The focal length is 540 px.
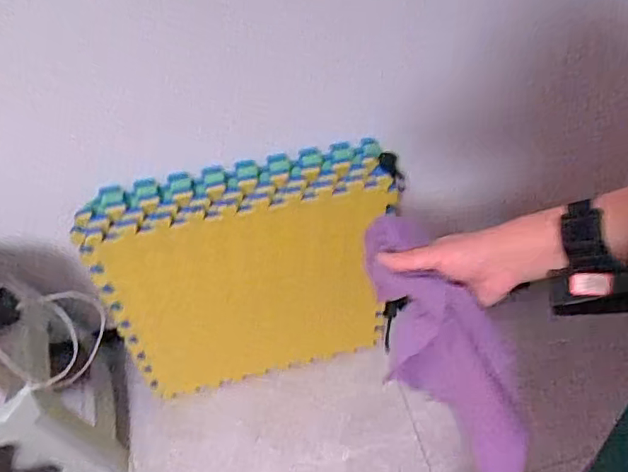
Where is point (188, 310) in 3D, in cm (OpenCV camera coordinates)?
(-27.0, 16.0, 115.1)

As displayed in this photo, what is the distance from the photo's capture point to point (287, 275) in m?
1.160

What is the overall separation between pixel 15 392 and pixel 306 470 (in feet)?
2.193

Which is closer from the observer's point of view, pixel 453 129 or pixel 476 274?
pixel 476 274

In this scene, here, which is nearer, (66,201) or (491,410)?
(491,410)

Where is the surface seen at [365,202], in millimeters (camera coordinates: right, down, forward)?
(98, -63, 1028)

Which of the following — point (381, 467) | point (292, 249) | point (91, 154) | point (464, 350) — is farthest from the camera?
point (381, 467)

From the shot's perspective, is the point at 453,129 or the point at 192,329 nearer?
the point at 453,129

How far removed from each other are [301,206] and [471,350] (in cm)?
55.4

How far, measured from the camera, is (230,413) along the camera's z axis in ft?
4.243

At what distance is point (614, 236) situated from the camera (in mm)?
448

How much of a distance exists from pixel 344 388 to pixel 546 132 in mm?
757

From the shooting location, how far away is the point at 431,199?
1297mm

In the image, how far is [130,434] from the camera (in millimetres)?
1227

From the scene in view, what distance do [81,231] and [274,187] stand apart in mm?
345

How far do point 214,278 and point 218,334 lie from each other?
0.188m

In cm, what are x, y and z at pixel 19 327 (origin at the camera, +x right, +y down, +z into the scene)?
(-57.2, 17.7, 103.5)

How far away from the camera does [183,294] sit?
43.71 inches

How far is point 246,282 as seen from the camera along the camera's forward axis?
1146 mm

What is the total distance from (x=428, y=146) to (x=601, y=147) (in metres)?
0.396

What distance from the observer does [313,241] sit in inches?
43.04

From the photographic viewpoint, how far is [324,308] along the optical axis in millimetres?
1269

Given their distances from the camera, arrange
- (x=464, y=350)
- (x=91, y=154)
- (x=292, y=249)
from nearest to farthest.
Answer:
(x=464, y=350) → (x=91, y=154) → (x=292, y=249)
